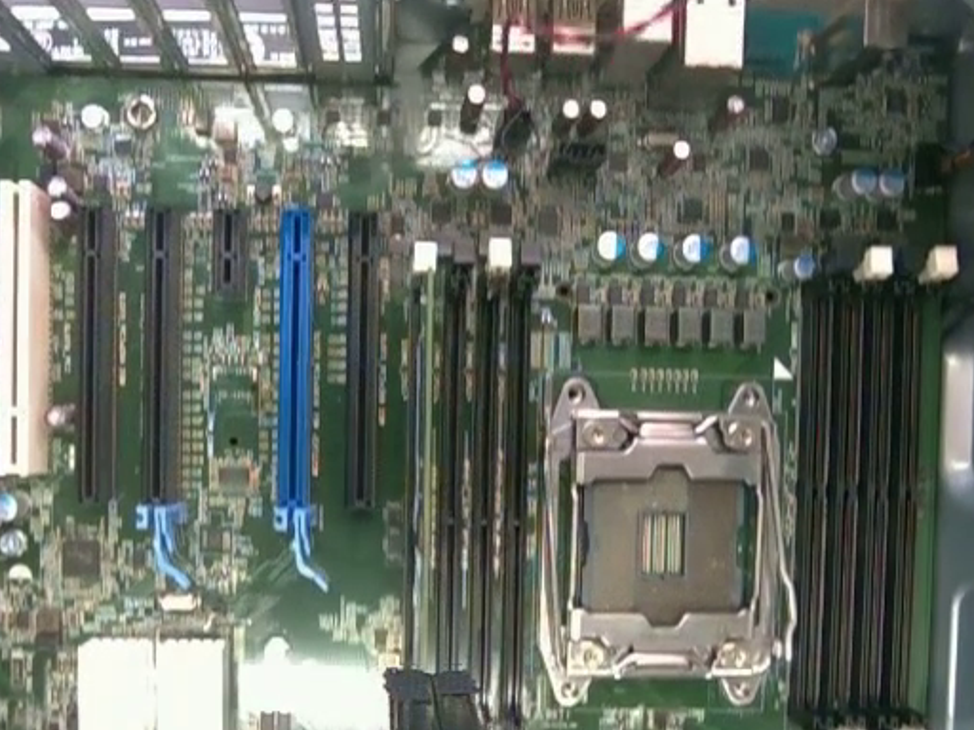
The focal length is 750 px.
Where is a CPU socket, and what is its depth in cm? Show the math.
Pixel: (664, 580)
Edge pixels: (667, 413), (667, 677)
Apparent span = 677 - 413 = 264 px
Actual span ≈ 8.3 cm
Depth = focal length × actual span / apparent span = 750 × 8.3 / 264 = 23.6 cm
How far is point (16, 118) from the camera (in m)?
0.231
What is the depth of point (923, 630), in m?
0.243
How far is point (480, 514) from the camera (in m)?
0.236
